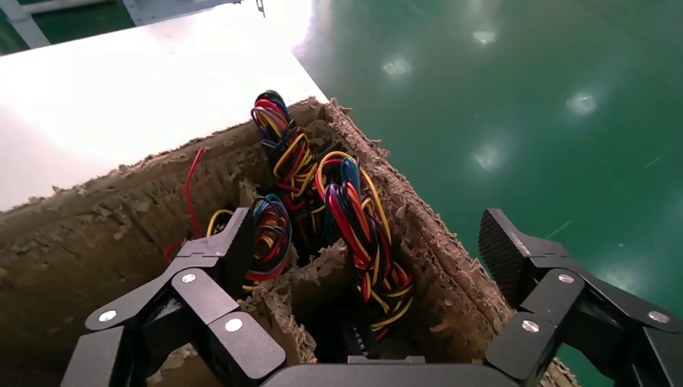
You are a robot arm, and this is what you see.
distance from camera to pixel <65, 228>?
Estimated at 20.3 centimeters.
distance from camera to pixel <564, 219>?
Estimated at 116.1 centimeters.
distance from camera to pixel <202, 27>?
Estimated at 76.5 centimeters.
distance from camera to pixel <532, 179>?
Estimated at 125.3 centimeters.
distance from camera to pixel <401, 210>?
Estimated at 20.2 centimeters.
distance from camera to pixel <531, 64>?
Estimated at 161.0 centimeters.
